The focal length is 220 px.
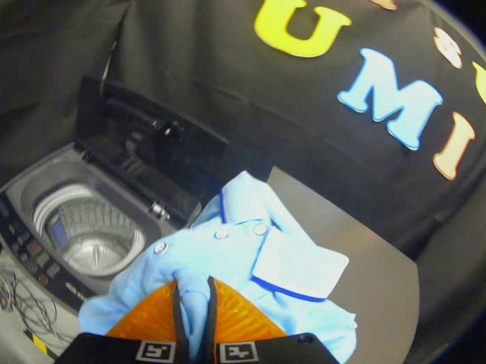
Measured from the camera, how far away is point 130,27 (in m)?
0.556

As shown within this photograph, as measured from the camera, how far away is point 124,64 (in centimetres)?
67.5

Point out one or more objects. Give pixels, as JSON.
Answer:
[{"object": "light blue shirt", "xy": [237, 251]}, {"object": "washing machine", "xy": [78, 223]}, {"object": "grey table", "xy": [369, 258]}]

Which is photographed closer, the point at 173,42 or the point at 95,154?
the point at 95,154

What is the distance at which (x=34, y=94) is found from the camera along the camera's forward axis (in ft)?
1.333

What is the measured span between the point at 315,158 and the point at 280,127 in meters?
0.171

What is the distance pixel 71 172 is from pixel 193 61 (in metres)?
0.573

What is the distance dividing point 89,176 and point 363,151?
31.64 inches

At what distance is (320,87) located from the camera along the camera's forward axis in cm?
62.6

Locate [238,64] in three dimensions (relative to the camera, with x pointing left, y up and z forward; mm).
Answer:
(-3, 439, 633)

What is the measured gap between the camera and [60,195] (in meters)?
0.337

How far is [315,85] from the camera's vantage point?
626 mm

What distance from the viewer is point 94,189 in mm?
379

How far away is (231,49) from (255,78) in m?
0.145

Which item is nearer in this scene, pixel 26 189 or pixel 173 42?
pixel 26 189

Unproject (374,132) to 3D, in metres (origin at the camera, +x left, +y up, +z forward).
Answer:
(-0.456, 0.188, 0.642)

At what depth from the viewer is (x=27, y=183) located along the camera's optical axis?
0.295 m
